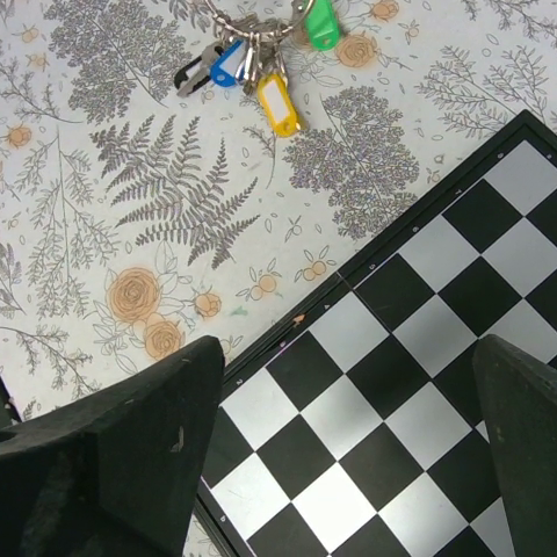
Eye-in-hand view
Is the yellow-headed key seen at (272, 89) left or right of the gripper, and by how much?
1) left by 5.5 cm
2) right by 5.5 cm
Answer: 1)
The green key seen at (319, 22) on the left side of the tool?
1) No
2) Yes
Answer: 2)
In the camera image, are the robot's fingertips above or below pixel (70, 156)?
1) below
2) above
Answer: 1)
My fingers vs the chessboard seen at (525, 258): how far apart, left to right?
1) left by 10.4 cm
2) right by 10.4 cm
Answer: 2)
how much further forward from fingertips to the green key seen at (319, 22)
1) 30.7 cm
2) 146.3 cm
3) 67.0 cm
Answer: 1)
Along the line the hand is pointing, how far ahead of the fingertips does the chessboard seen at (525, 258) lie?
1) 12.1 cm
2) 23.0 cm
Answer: 1)
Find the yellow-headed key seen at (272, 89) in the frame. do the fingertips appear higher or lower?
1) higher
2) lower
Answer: 2)
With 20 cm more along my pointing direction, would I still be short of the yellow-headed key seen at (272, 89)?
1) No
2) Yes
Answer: 2)
